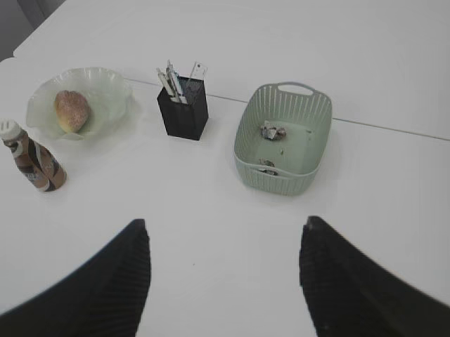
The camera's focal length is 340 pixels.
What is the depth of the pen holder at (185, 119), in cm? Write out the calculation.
Real size: about 9.5 cm
Edges: (161, 112), (206, 106)
Apparent size = sqrt((206 - 161)^2 + (112 - 106)^2) = 45 px
Distance = focal length * real size / apparent size = 340 * 9.5 / 45 = 71.8 cm
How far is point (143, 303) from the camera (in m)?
0.11
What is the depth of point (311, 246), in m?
0.10
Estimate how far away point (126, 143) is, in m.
0.73
